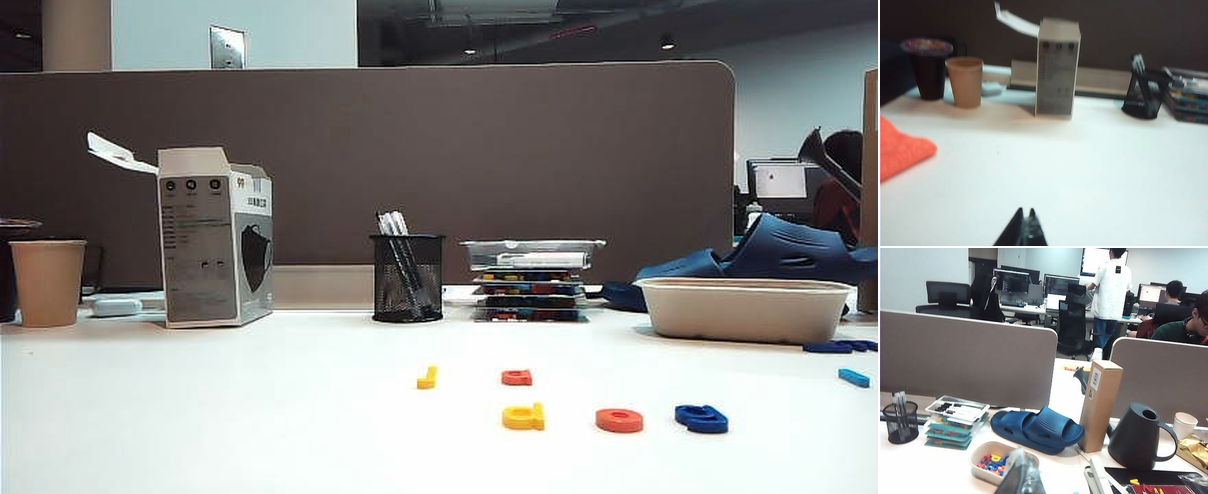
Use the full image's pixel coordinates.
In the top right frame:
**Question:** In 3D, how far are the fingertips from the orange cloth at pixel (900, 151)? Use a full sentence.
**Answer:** Distance from the claw tips to the orange cloth at pixel (900, 151) is estimated at 30.2 cm.

